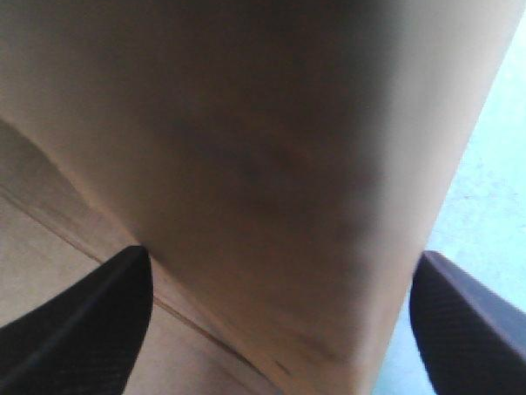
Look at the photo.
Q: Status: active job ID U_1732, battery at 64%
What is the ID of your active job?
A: U_1732
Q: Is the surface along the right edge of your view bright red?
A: No, it's light blue.
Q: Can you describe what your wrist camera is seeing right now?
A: A blurry brownish-grey object very close to the camera fills most of the view, with dark gripper fingertips at the lower corners, a tan surface with a dark line at the lower left and a light blue surface on the right.
Q: Would the gripper still be short of the point @ column 514, row 194 after advancing 4 centimeters in the direction it points? True or false?
A: True
Q: Work out how far left or right the point @ column 514, row 194 is from the claw.
A: Right: 11.1 centimeters
